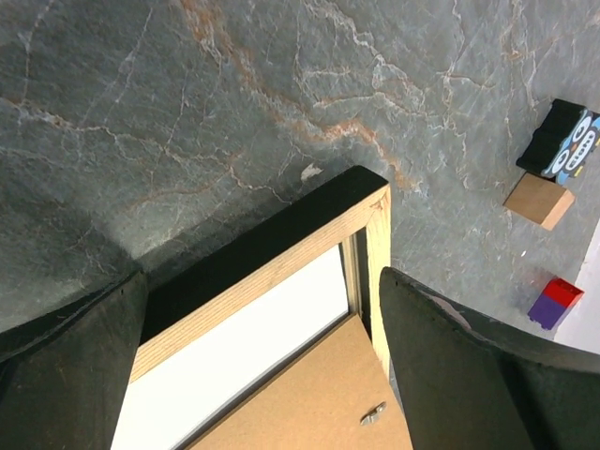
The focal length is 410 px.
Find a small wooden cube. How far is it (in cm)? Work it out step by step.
Location: (538, 201)
Opposite edges: (516, 187), (564, 213)
Apparent size = sqrt((564 - 516)^2 + (213 - 187)^2) = 55 px
Physical size ≈ 3.7 cm
Depth = focal length * physical size / apparent size = 410 * 3.7 / 55 = 27.6 cm
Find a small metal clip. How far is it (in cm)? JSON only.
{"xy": [373, 414], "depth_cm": 28.9}
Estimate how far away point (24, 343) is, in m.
0.081
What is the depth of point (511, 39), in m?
0.202
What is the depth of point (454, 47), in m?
0.181
